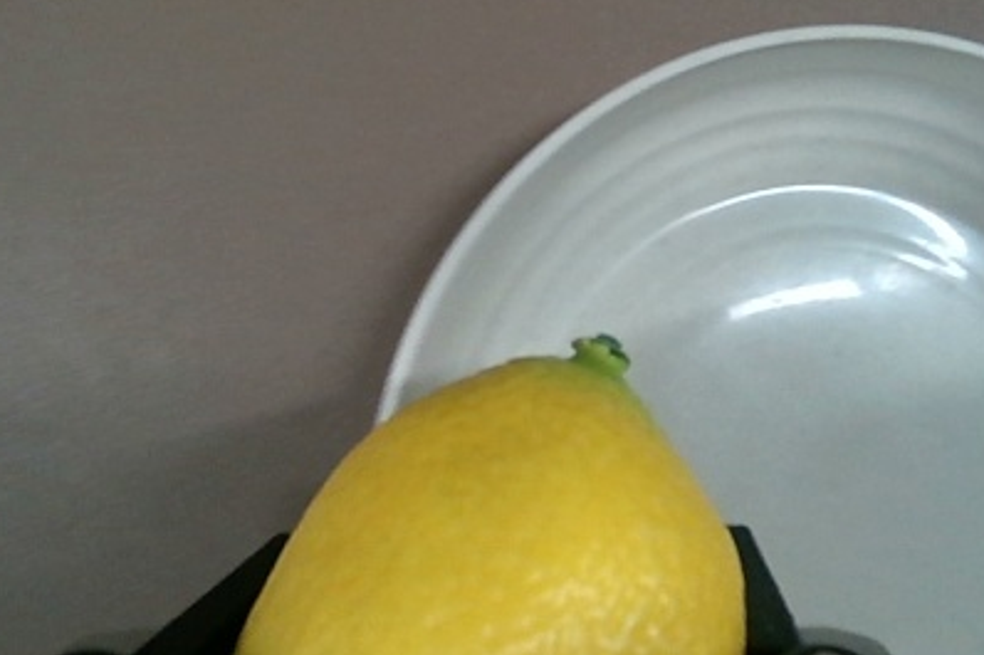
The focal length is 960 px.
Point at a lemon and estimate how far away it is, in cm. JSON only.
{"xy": [500, 589], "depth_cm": 10.5}
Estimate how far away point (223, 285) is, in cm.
20.3
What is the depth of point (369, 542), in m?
0.113
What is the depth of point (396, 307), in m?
0.207
